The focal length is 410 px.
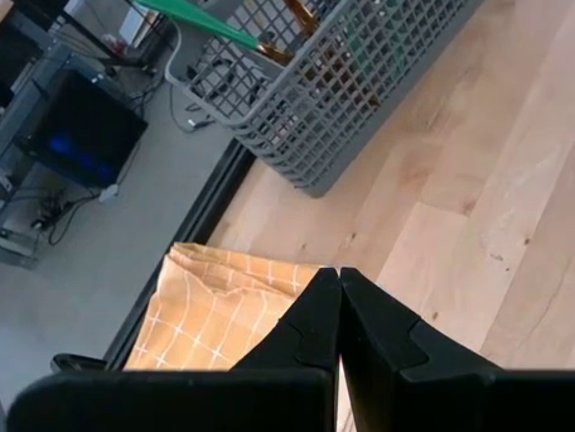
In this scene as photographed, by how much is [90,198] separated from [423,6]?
2357 millimetres

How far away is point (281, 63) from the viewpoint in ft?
1.161

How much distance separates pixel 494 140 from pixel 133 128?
2296 millimetres

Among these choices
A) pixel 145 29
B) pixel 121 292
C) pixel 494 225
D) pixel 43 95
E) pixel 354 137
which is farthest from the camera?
pixel 145 29

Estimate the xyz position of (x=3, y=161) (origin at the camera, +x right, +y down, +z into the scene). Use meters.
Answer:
(-1.507, -0.291, 2.184)

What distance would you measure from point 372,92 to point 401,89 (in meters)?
0.041

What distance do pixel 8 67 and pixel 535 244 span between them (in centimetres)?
275.9

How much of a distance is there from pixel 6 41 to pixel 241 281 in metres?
2.476

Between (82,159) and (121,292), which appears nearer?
(121,292)

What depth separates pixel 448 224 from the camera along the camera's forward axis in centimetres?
32.4

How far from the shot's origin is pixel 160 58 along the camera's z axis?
264.0cm

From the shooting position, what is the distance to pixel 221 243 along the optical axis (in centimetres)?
45.3

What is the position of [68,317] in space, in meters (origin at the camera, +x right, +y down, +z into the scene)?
(-1.062, 0.494, 1.991)

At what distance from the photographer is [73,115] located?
2086 millimetres

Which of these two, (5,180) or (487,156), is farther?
(5,180)

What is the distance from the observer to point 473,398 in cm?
3.8

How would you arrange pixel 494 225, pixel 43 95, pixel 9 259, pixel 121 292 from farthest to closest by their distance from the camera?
1. pixel 9 259
2. pixel 43 95
3. pixel 121 292
4. pixel 494 225

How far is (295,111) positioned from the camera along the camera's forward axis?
345 millimetres

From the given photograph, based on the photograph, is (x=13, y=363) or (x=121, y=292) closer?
(x=121, y=292)

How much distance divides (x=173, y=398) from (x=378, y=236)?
33.0cm

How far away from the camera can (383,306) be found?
0.081m

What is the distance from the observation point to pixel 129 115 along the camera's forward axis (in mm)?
2298

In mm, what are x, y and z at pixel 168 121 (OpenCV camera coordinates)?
(-657, -519, 2274)
